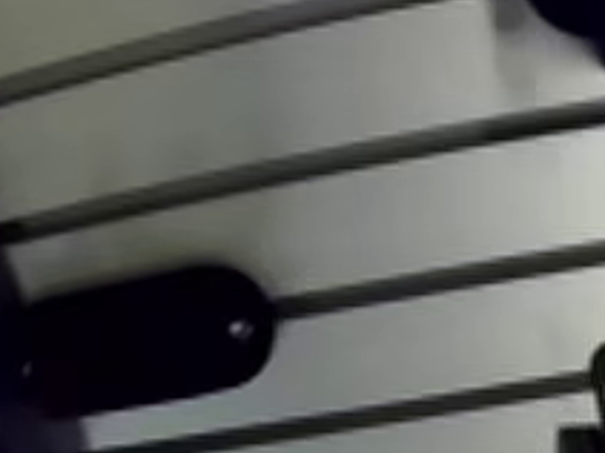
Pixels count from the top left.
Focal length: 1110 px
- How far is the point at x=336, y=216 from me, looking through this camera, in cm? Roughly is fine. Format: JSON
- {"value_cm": 37}
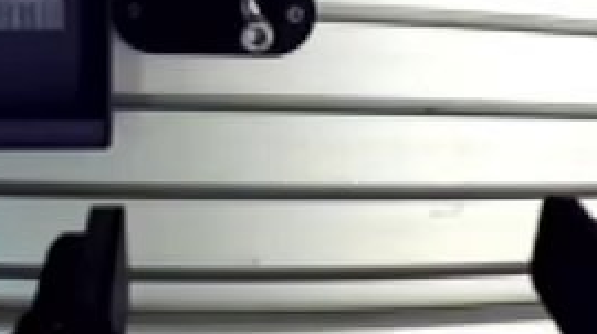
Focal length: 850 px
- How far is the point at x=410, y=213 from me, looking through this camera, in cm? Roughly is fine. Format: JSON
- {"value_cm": 49}
